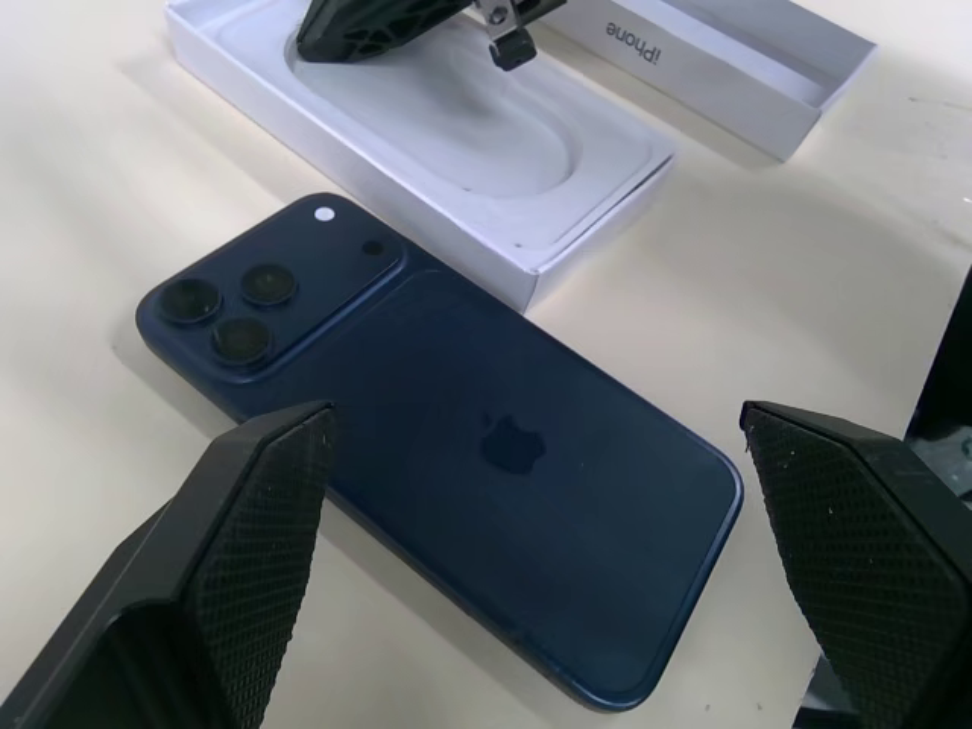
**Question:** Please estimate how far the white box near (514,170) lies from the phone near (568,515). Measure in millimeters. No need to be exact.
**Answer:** roughly 130 mm

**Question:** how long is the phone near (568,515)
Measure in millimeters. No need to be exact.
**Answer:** roughly 159 mm

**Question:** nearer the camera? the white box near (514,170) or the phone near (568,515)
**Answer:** the phone

